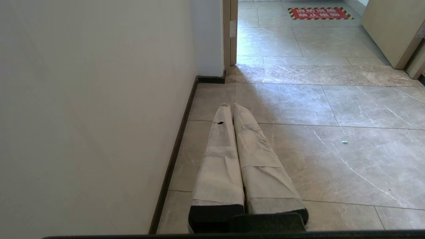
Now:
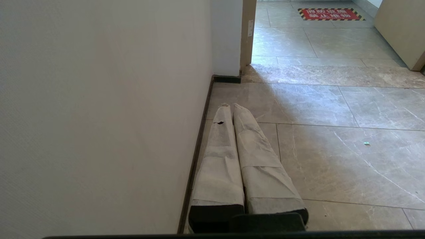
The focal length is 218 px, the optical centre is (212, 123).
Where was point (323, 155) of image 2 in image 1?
[301, 154]
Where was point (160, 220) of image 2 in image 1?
[122, 220]
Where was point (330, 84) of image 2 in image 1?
[313, 83]
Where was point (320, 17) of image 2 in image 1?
[310, 17]
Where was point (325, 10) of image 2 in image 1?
[315, 9]
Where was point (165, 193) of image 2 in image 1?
[129, 193]
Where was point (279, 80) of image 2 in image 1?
[263, 80]
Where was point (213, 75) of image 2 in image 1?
[197, 76]
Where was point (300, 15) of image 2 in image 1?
[290, 14]
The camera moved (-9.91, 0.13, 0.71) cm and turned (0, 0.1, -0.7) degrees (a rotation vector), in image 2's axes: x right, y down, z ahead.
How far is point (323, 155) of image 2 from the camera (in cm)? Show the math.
Match in image 1: (301, 154)
Lens distortion: small
Corrected for the turn = (301, 154) rotated by (0, -0.1, 0.7) degrees = (300, 155)
Disparity in x = 300 - 323 = -23 px
Pixels from centre = 300 - 212 = 88 px
Depth = (focal length * move right - pixels from centre * move ahead) / disparity = (218 * (-9.91) - 88 * 0.71) / (-23) = (-2160.38 - 62.48) / (-23) = -2222.86 / (-23) = 96.6 cm
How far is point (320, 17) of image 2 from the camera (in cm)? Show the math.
Match in image 1: (310, 17)
Lens distortion: small
Corrected for the turn = (310, 17) rotated by (0, -0.1, 0.7) degrees = (311, 18)
Disparity in x = 311 - 320 = -9 px, too small to triangulate
Estimated depth: about 224.4 cm
